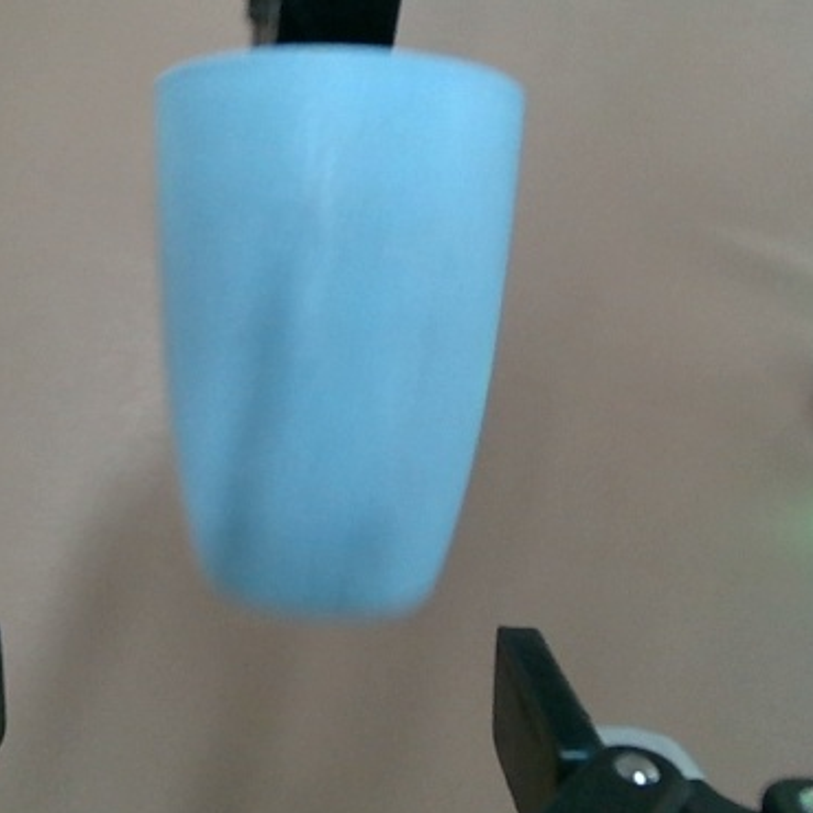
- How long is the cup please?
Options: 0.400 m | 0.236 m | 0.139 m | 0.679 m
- 0.139 m
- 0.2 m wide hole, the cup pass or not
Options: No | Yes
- Yes
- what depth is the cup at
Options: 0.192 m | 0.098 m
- 0.192 m
